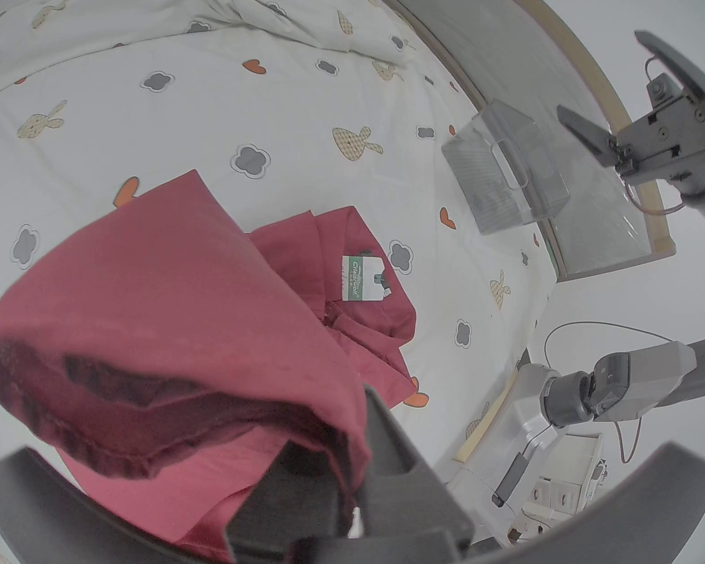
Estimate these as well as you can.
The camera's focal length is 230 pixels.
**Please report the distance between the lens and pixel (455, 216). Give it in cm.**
40.1 cm

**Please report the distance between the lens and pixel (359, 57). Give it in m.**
0.363 m

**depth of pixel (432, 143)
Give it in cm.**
40.7 cm

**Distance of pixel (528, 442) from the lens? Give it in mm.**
282 mm

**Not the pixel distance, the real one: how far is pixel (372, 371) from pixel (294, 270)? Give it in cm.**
12.2 cm

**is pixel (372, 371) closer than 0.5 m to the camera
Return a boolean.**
True

